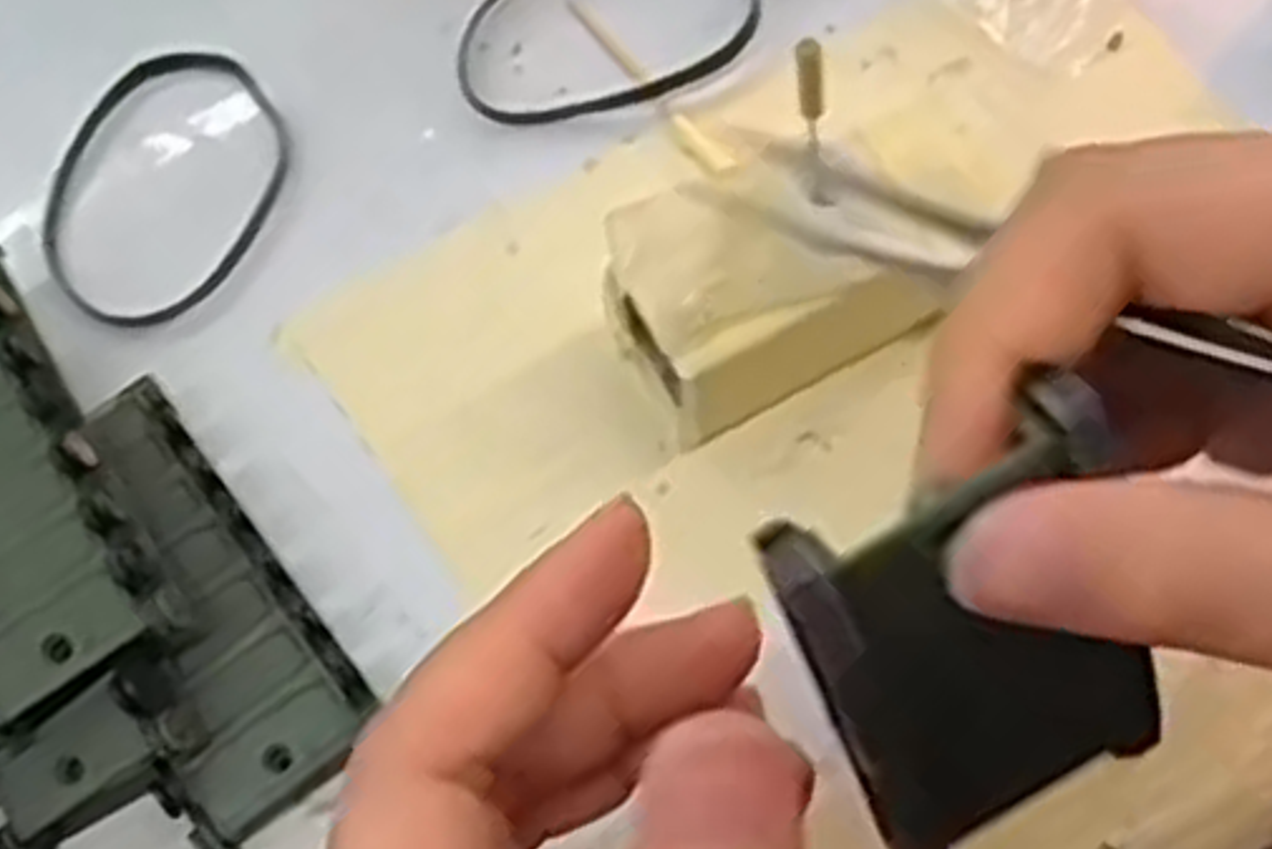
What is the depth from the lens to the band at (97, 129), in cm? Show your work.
Opposite edges: (245, 66), (81, 314)
True size parallel to the image plane ≈ 6.5 cm
Size in the image = √((245 - 81)² + (314 - 66)²) = 297 px
Focal length ≈ 1600 px
Distance from the camera = focal length × true size / size in the image = 1600 × 6.5 / 297 = 35.0 cm
